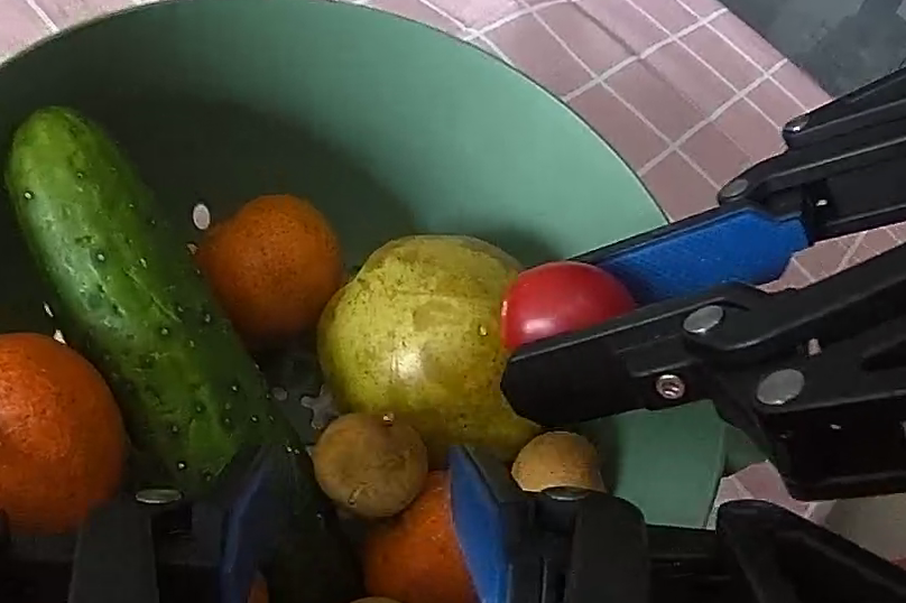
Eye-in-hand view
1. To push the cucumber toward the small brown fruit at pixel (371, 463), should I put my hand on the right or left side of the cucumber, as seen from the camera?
Left
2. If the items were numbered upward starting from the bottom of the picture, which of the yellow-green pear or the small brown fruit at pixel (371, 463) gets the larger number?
The yellow-green pear
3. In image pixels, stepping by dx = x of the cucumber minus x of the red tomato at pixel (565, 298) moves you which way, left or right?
Left
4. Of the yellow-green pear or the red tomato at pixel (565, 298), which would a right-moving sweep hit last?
The red tomato
